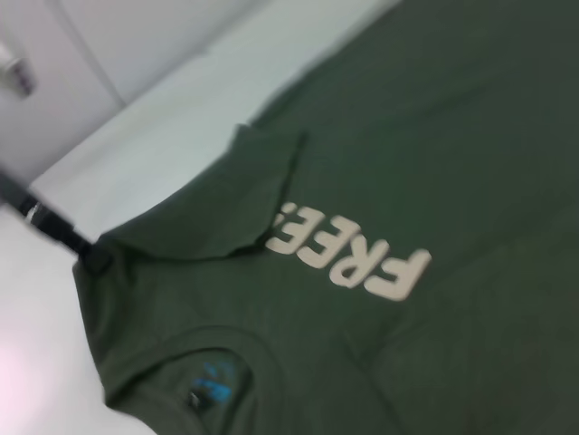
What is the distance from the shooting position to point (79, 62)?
87.3 cm

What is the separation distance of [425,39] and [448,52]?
0.06 m

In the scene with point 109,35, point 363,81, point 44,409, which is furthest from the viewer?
point 109,35

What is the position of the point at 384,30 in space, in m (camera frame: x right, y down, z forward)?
(0.116, -0.244, 0.713)

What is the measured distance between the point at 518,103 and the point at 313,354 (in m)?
0.29

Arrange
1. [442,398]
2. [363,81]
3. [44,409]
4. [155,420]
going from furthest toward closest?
[363,81], [44,409], [155,420], [442,398]

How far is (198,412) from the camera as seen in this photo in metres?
0.39

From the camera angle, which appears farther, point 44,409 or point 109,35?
point 109,35

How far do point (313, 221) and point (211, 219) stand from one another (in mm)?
122

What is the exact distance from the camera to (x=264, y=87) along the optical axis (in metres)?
0.75

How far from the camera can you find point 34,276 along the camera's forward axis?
642 mm

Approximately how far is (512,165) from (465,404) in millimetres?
203

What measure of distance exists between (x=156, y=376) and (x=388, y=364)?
0.19m

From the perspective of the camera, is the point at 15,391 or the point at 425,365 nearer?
the point at 425,365

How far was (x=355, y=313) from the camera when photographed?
0.39 metres

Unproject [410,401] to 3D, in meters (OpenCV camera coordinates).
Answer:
(0.068, 0.107, 0.325)

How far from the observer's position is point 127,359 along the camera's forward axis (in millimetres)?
460

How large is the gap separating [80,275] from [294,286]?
25.6cm

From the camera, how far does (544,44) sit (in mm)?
536

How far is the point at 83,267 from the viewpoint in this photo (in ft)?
1.87

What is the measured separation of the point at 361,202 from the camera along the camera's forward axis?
476mm

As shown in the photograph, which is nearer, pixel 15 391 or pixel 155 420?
pixel 155 420

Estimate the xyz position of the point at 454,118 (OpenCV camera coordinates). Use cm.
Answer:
(14.7, -9.3, 50.8)
